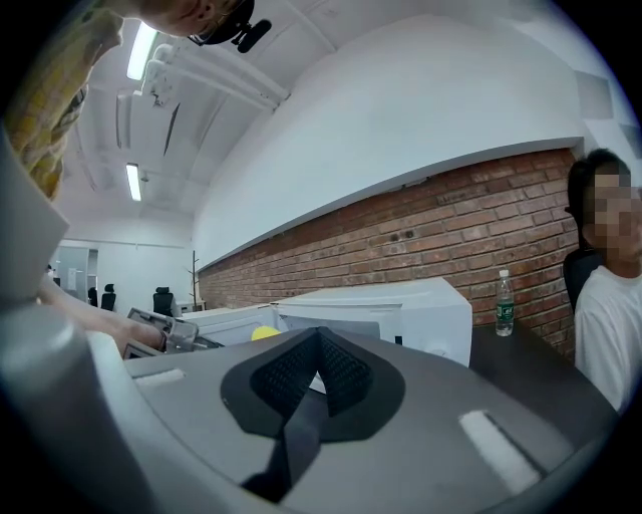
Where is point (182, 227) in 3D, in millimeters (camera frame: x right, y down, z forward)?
(-3662, -708, 3116)

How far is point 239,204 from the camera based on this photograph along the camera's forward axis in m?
1.402

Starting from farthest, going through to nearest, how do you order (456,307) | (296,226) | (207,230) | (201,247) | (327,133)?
(201,247), (207,230), (296,226), (327,133), (456,307)

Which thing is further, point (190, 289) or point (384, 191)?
point (190, 289)

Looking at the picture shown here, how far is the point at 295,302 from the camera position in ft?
1.253

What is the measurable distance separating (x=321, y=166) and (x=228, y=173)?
5.674 feet

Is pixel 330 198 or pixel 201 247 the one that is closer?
pixel 330 198

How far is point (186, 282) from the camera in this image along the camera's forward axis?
3014mm

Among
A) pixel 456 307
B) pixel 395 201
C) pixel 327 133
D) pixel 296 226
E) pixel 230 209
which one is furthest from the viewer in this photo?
pixel 230 209

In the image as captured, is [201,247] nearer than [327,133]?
No

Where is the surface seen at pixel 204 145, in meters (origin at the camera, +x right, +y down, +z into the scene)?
(-1.762, -1.636, 1.632)

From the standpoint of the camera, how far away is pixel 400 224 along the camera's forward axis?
662 mm

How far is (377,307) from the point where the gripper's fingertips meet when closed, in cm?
17.5

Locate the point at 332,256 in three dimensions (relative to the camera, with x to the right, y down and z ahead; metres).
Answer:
(0.061, 0.012, 0.882)

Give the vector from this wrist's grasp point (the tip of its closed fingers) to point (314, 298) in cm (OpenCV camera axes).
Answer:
(-1.4, 6.9, 30.2)

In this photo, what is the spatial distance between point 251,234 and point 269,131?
1022mm

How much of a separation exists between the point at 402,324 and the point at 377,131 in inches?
32.32

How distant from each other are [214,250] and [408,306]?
7.677 ft

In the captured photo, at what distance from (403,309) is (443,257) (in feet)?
1.771

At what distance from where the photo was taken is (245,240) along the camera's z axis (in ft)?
4.169

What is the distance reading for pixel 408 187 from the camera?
0.633 m

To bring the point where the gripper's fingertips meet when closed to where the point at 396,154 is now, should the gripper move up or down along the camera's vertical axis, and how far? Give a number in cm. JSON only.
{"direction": "up", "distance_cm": 48.6}

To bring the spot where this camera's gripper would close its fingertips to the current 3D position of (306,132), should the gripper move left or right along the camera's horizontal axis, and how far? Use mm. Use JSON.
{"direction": "left", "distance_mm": 100}

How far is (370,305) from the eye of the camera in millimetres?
251

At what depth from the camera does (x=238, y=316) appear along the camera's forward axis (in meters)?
0.331

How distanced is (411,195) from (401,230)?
176 millimetres

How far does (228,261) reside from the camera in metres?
1.822
